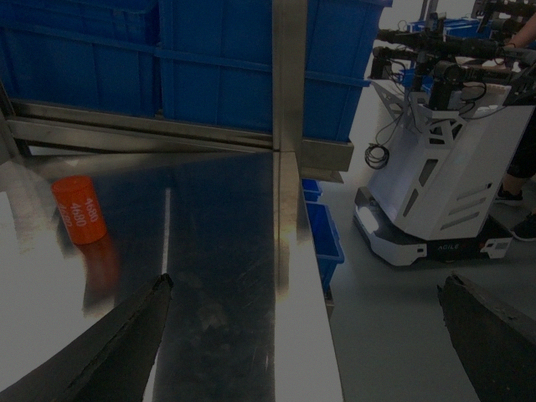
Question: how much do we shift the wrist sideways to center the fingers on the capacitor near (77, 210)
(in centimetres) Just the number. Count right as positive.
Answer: -26.3

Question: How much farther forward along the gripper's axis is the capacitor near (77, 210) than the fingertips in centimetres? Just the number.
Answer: 28.8

